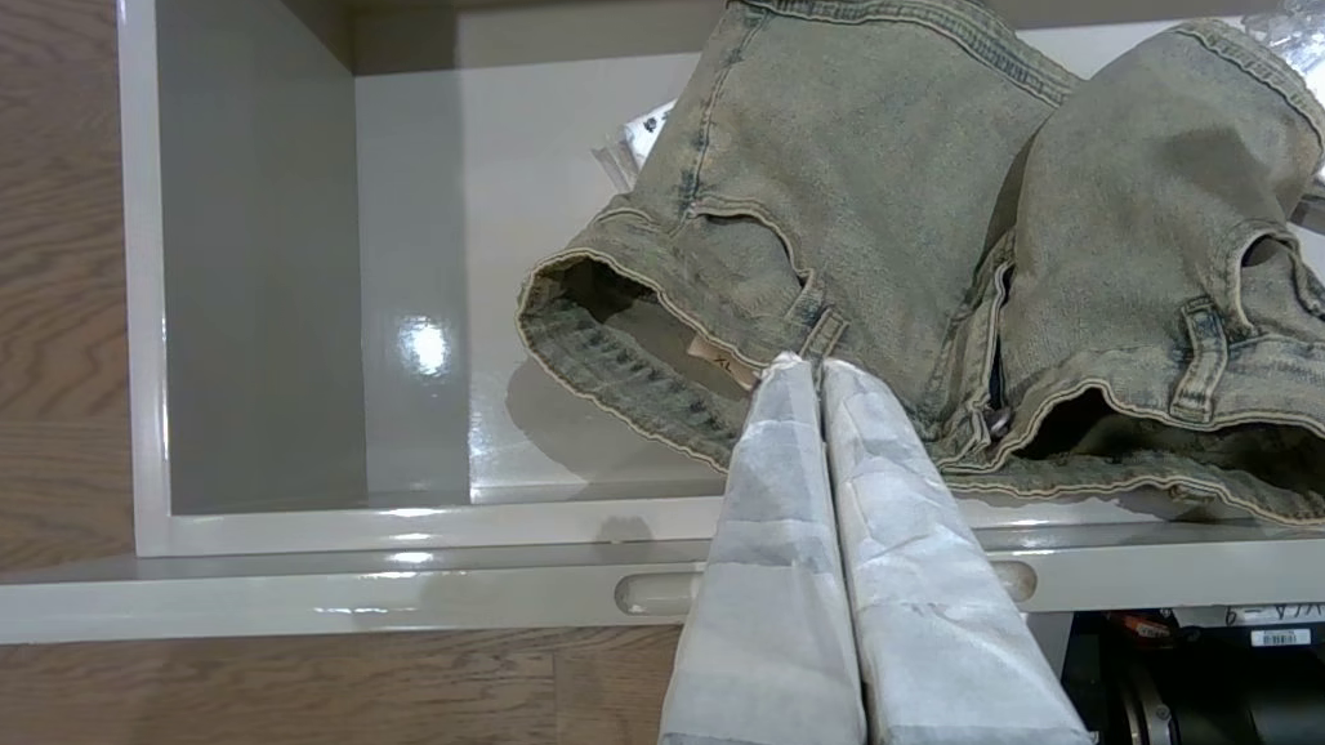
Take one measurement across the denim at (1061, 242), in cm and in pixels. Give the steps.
Physical span ≈ 28.0 cm
Edge pixels: (612, 199), (1305, 266)
Apparent span = √((1305 − 612)² + (266 − 199)²) = 696 px
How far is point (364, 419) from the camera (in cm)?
47.0
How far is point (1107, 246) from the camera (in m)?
0.325
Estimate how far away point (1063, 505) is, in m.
0.284
